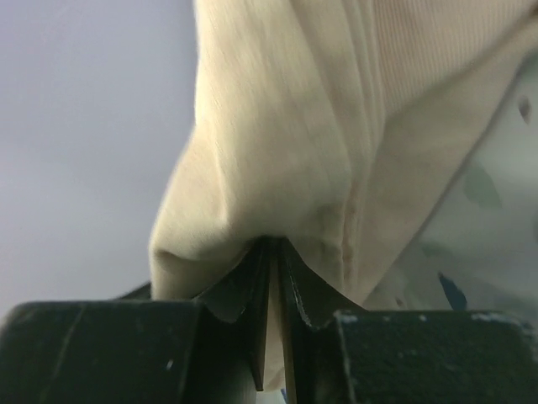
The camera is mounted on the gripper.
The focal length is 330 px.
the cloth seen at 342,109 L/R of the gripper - Right
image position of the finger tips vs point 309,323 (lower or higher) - Higher
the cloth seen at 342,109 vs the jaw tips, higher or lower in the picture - Higher
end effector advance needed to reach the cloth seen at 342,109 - 0.011m
